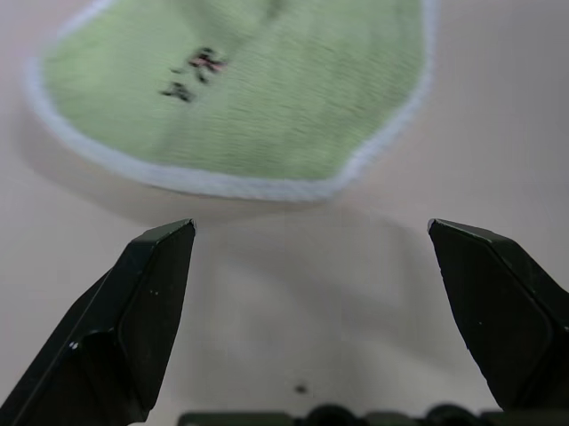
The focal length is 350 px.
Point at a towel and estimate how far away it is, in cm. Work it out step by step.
Position in the image: (259, 98)
Edge pixels: (29, 101), (420, 101)
Size in the image = 420 - 29 = 391 px
Real size: about 18.7 cm
Distance from the camera = focal length * real size / size in the image = 350 * 18.7 / 391 = 16.7 cm
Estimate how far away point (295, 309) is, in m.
0.122
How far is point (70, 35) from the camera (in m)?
0.200
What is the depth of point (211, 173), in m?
0.142
